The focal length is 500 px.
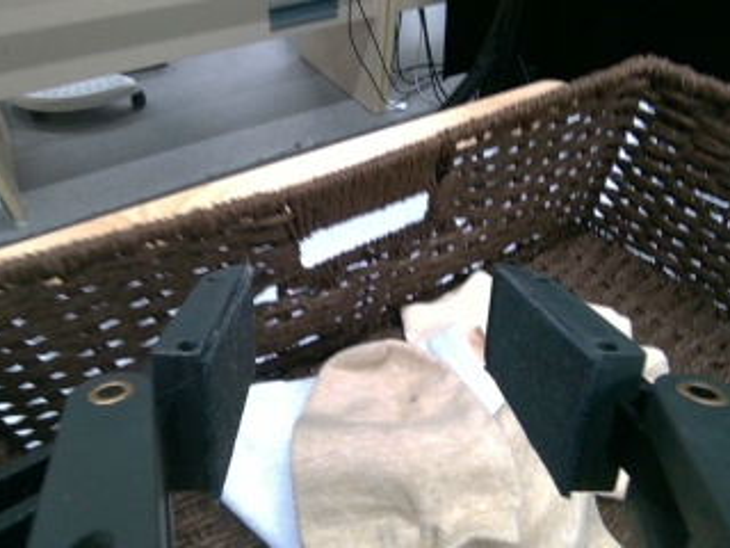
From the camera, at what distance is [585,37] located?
1345mm

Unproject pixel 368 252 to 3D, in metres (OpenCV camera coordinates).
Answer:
(0.001, -0.011, 0.255)

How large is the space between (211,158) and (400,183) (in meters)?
1.418

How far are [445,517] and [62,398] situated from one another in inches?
6.49

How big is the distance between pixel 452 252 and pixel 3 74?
127.8 centimetres

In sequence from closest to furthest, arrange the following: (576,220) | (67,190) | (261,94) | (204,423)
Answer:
(204,423) < (576,220) < (67,190) < (261,94)

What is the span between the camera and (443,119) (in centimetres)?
50.3

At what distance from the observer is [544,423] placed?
0.085 metres

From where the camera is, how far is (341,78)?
184.7cm

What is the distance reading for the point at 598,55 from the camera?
133.2 centimetres

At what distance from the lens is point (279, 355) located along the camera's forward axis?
0.270m

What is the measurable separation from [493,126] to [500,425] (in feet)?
0.476

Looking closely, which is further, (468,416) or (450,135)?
(450,135)

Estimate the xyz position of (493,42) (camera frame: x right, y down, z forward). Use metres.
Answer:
(0.352, -0.640, 1.400)

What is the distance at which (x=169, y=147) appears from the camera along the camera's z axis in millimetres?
1565

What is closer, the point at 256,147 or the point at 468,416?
the point at 468,416

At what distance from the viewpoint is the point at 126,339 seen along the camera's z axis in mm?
203
